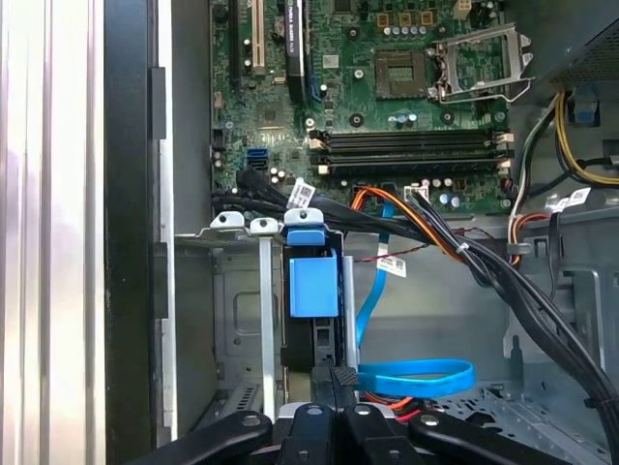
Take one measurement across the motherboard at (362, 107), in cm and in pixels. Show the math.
Actual size ≈ 24.2 cm
Endpoints: (213, 107), (507, 107)
Size in pixels = 507 − 213 = 294 px
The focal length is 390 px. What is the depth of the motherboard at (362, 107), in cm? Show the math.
Depth = focal length × actual size ÷ size in pixels = 390 × 24.2 ÷ 294 = 32.1 cm
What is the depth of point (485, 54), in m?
0.316
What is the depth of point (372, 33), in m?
0.320
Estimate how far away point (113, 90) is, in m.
0.159
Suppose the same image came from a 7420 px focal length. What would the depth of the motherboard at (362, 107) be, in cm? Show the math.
Depth = focal length × actual size ÷ size in pixels = 7420 × 24.2 ÷ 294 = 610.8 cm
